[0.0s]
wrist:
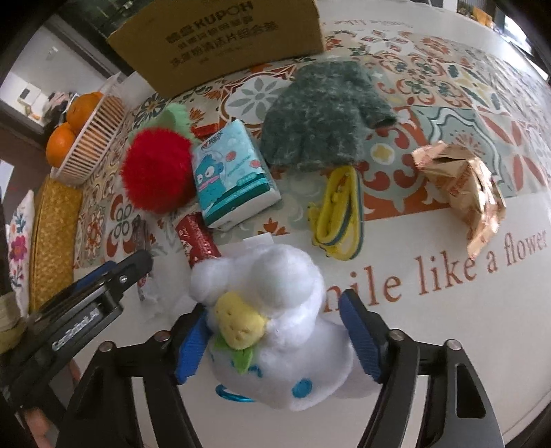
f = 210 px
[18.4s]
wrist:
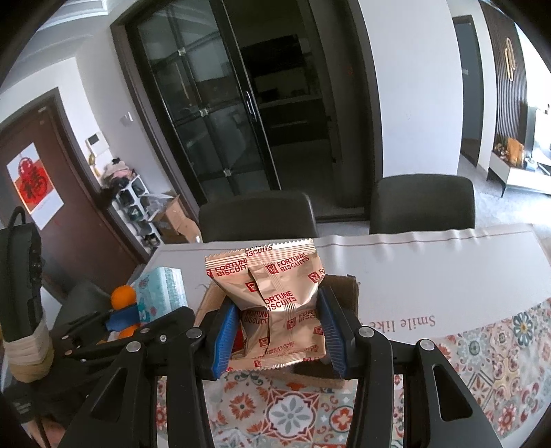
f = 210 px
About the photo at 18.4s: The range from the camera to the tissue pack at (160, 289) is 14.4 centimeters.
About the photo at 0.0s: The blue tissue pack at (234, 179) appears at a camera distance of 13.2 centimeters.
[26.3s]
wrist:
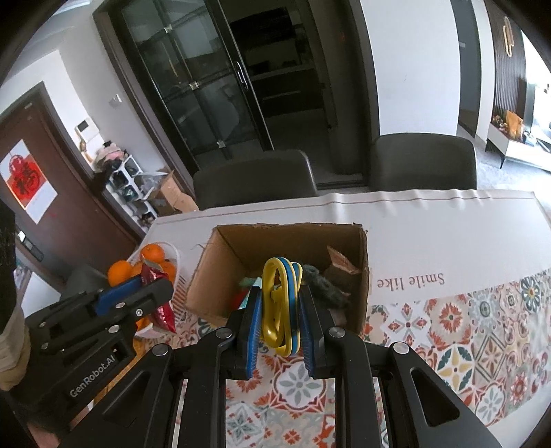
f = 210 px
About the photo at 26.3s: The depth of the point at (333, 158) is 158.7 centimeters.
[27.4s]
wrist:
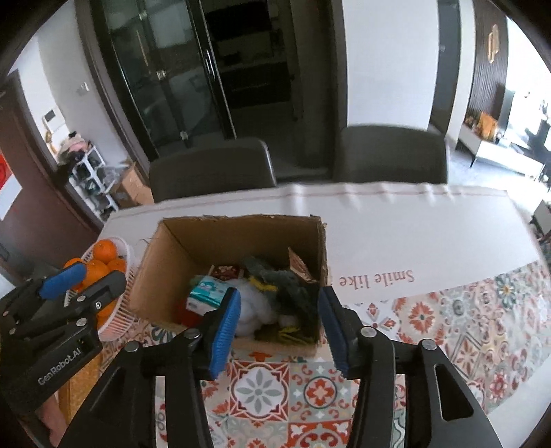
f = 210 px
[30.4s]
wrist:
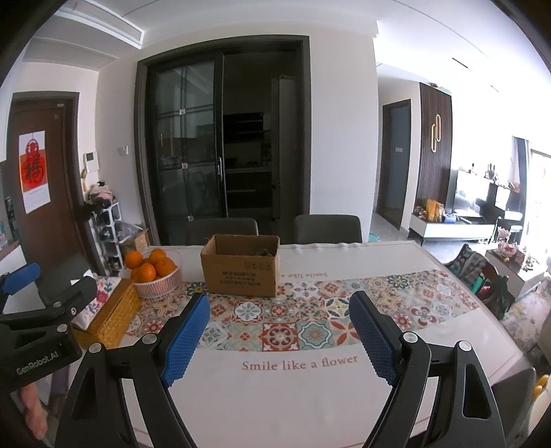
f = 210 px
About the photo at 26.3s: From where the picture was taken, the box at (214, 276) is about 32.9 centimeters away.
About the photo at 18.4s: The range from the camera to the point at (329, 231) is 157.9 centimeters.
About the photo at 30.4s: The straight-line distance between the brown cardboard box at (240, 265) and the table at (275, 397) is 37.2 centimeters.
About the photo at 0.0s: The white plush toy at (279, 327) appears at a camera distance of 8.0 centimeters.
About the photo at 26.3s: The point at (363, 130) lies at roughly 130.0 centimeters from the camera.
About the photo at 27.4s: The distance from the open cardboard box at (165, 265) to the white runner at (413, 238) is 45.9 centimeters.
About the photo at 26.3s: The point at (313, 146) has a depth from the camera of 204.6 centimeters.
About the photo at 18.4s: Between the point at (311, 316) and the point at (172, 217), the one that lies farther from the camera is the point at (172, 217).
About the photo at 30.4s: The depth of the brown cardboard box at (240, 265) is 60.6 centimeters.
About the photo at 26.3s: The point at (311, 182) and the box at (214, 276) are 34.3 centimeters apart.
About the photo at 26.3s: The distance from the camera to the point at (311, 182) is 52.9 centimeters.
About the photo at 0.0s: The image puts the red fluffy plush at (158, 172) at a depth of 13.6 centimeters.
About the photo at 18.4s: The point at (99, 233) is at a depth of 144.1 centimeters.
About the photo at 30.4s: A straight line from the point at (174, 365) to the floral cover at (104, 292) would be 59.7 centimeters long.
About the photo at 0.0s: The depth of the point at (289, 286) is 7.5 centimeters.
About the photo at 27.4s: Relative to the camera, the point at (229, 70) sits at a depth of 217.2 centimeters.
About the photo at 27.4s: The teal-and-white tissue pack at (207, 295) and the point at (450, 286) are 42.5 centimeters apart.
